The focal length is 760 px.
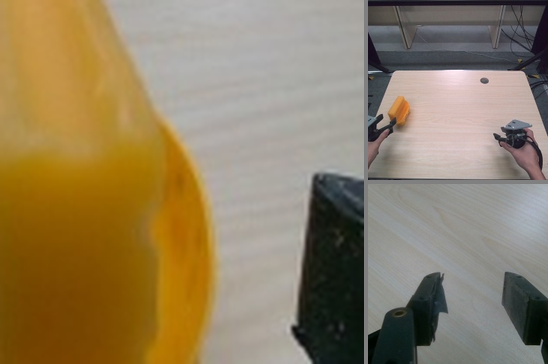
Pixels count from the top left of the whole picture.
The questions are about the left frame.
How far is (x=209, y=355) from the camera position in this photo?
22.2cm

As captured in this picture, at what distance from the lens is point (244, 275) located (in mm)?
248

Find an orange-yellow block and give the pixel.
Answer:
(60, 174)

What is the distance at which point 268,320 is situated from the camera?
236 mm

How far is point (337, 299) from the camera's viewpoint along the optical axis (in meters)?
0.097

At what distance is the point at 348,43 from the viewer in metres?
0.374

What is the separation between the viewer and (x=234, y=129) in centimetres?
30.6

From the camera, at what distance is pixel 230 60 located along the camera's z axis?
1.134 ft
